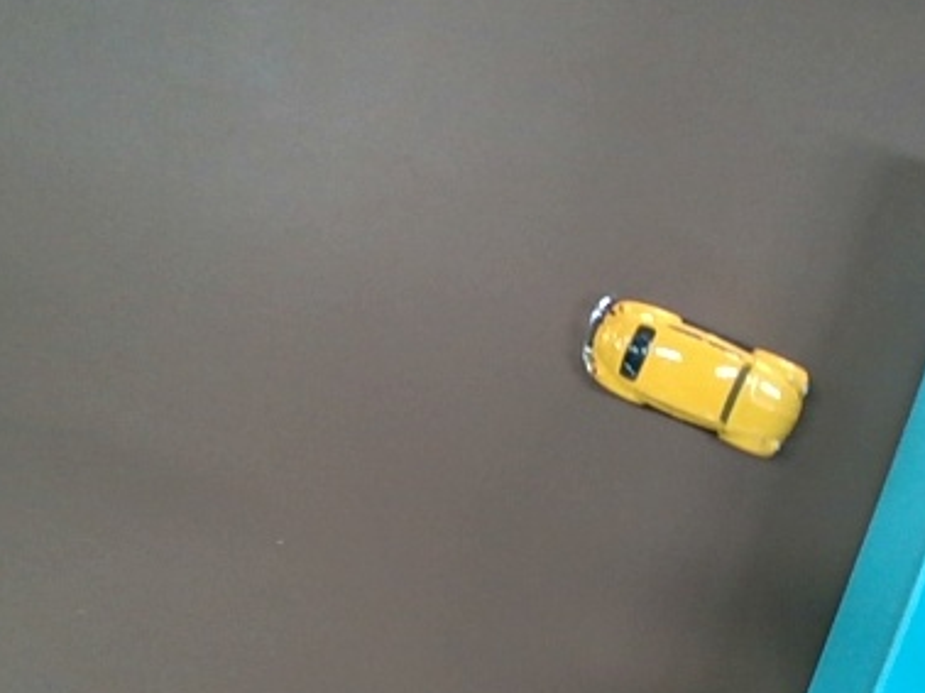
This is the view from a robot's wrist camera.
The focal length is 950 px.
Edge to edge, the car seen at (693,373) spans 4.1cm.
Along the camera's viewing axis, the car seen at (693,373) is 44.3cm out.
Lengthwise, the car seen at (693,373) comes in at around 10.8cm.
